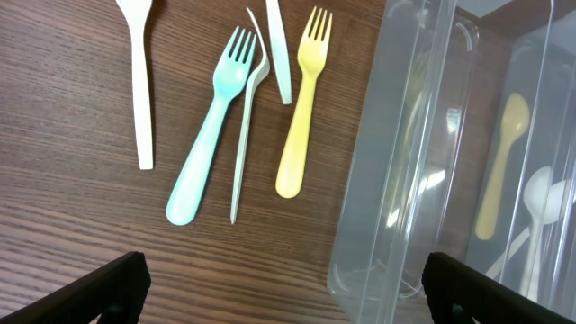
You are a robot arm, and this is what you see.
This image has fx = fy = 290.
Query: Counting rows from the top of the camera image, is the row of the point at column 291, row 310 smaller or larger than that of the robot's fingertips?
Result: The row number is larger for the point at column 291, row 310.
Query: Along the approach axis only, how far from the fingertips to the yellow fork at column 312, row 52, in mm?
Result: Estimated 195 mm.
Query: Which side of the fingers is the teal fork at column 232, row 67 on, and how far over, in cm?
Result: Just about 4.4 cm left.
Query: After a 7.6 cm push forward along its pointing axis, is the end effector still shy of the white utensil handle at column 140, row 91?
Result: Yes.
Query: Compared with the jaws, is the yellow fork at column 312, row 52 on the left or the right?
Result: Right, that's it.
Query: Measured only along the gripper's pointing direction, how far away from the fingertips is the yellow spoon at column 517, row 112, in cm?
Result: It's 23.1 cm.
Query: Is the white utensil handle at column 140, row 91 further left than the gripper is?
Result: Yes.
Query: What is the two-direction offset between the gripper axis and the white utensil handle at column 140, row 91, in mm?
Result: Move the gripper 109 mm left and 25 mm up.
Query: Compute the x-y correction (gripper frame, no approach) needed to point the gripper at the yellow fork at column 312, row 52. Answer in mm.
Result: Aligning the claw with the yellow fork at column 312, row 52 in gripper coordinates takes 21 mm right and 47 mm up.
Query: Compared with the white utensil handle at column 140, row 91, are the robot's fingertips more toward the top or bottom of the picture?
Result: The robot's fingertips are nearer the bottom of the picture than the white utensil handle at column 140, row 91.
